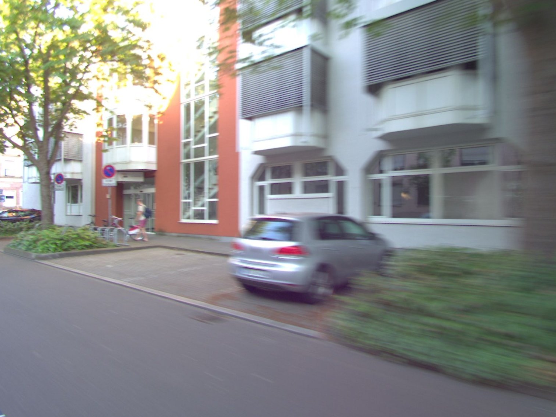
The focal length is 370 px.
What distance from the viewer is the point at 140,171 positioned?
18.3 metres

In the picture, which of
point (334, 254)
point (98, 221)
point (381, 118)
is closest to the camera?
point (334, 254)

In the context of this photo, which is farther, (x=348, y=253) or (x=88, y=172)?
(x=88, y=172)

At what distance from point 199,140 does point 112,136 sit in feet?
17.1

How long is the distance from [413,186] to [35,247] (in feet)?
46.2

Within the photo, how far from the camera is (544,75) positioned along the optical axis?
3991 millimetres

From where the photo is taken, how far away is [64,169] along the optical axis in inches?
911

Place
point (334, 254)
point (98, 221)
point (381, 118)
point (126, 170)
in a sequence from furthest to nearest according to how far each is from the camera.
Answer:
1. point (98, 221)
2. point (126, 170)
3. point (381, 118)
4. point (334, 254)

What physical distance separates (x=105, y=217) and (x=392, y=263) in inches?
757

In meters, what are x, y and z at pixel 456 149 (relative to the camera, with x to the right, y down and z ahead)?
(5.34, -1.71, 11.30)

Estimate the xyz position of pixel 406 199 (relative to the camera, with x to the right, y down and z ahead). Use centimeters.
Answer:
(503, -35, 1476)

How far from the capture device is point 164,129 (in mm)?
18326

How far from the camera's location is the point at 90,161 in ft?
75.3

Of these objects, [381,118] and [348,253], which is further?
[381,118]

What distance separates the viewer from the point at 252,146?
46.8ft

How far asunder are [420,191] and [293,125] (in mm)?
7497

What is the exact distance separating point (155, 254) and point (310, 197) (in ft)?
18.6

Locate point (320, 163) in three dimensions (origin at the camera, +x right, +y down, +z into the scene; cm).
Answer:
(160, -167, 1410)

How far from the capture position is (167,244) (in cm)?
1504

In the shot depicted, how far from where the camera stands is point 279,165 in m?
13.8

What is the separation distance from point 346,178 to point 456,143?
10.9 ft

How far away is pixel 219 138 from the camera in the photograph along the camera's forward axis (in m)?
17.8

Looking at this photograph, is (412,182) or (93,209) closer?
(412,182)
